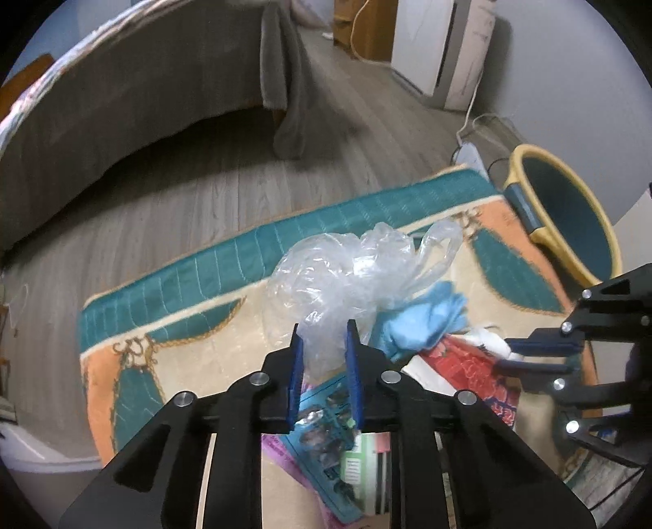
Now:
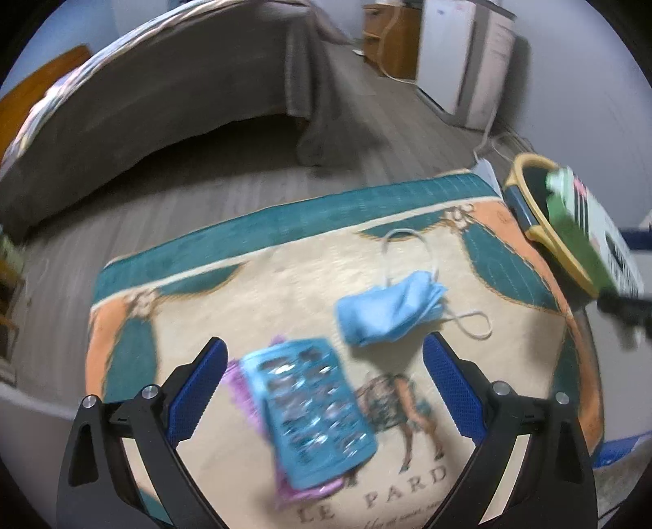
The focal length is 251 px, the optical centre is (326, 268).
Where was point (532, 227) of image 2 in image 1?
[536, 228]
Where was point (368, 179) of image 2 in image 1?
[350, 169]
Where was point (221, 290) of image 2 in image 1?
[222, 331]
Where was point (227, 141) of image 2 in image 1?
[198, 139]
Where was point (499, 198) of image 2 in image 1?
[501, 197]
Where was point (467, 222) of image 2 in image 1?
[474, 228]
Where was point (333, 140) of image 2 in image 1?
[309, 130]
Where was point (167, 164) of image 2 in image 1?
[137, 169]
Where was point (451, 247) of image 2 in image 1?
[462, 258]
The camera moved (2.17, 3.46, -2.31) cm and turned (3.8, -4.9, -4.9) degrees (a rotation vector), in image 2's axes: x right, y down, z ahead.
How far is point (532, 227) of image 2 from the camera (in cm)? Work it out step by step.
Match in image 1: (536, 228)
Lens distortion: too large to triangulate
Depth ≈ 19.9 cm
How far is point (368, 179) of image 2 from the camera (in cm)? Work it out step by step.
Match in image 1: (350, 169)
Lens distortion: small
Without the rotation = (350, 169) rotated by (-3.8, 4.9, 4.9) degrees = (379, 190)
Disparity in x = 379 − 368 = 11 px
Pixels from centre = 379 − 326 = 53 px
Depth = (focal length × move right − pixels from centre × move ahead) ÷ disparity = (251 × 2.17 − 53 × (-2.31)) ÷ 11 = (544.67 − (-122.43)) ÷ 11 = 667.1 ÷ 11 = 60.6 cm
